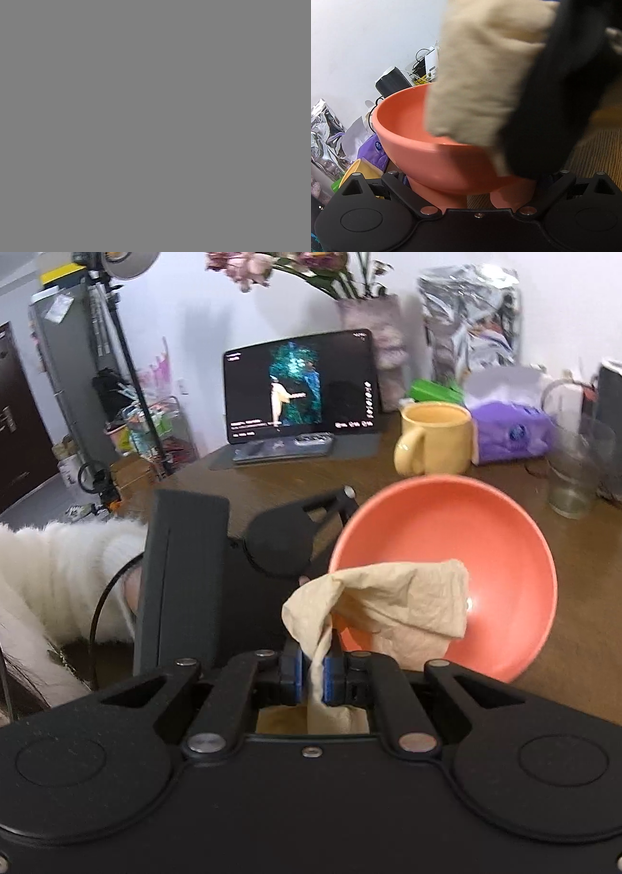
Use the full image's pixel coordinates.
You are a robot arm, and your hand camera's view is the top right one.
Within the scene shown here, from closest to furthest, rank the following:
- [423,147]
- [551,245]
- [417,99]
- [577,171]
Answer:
1. [551,245]
2. [423,147]
3. [577,171]
4. [417,99]

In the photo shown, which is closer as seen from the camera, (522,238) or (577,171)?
(522,238)

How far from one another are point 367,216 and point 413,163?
32 mm

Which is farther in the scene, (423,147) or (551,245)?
(423,147)

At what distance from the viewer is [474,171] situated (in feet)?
0.22

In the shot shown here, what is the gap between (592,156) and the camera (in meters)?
0.12

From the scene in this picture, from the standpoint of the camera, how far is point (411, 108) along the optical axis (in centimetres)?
15.7

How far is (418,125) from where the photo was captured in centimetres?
15.9

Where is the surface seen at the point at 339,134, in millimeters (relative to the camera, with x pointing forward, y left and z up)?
(457, 438, -33)

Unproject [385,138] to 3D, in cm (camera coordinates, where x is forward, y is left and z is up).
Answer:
(7.2, 3.8, -0.6)

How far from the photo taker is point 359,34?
487 millimetres

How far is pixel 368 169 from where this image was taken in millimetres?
316

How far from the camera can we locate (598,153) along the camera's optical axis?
0.12 meters

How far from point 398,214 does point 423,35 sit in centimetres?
75.9

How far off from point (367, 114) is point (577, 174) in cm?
61.0

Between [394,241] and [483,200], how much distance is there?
0.14 metres

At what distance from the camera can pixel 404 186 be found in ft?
0.26
